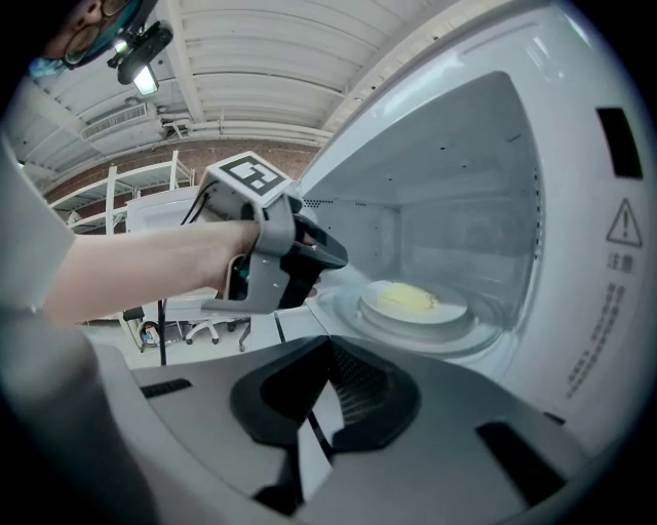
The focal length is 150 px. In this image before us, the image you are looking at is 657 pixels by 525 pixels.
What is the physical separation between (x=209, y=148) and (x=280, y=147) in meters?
1.077

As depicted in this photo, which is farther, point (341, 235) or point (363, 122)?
point (341, 235)

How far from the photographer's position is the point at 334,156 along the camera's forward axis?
0.131 m

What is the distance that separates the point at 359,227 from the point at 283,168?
239.4 centimetres

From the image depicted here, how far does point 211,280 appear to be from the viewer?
11.4 centimetres

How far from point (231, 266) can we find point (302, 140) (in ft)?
8.831

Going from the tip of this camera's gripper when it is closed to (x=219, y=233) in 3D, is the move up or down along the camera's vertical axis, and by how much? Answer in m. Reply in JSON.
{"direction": "up", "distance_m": 0.076}

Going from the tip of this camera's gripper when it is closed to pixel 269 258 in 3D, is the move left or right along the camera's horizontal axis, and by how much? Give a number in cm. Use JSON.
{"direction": "left", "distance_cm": 4.7}

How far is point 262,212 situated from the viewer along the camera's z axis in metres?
0.118

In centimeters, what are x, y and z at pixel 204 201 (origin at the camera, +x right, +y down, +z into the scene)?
(-12.1, -5.7, 12.2)

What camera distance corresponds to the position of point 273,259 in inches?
5.38

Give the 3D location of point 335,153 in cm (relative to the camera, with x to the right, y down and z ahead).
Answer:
(0.6, -10.1, 12.9)

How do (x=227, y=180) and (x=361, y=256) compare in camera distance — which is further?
(x=361, y=256)

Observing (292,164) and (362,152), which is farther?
(292,164)

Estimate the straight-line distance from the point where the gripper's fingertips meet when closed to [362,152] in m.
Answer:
0.144

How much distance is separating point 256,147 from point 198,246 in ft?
8.711

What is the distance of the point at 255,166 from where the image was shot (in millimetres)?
126

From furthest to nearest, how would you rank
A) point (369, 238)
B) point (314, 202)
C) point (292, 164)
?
point (292, 164) > point (369, 238) > point (314, 202)

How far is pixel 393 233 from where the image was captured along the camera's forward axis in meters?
0.367

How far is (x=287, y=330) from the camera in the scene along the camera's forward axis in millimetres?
231

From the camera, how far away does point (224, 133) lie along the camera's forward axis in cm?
150.1

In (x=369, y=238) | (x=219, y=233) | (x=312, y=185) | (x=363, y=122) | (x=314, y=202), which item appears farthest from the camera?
(x=369, y=238)

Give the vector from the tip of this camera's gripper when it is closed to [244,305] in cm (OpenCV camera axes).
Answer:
(-6.3, -1.5, 1.1)

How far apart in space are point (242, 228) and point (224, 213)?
3.9cm

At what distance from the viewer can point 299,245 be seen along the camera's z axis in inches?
6.14

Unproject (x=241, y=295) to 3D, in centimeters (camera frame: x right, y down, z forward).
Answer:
(-7.8, 3.2, 12.5)

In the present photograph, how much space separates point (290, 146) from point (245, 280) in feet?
9.045
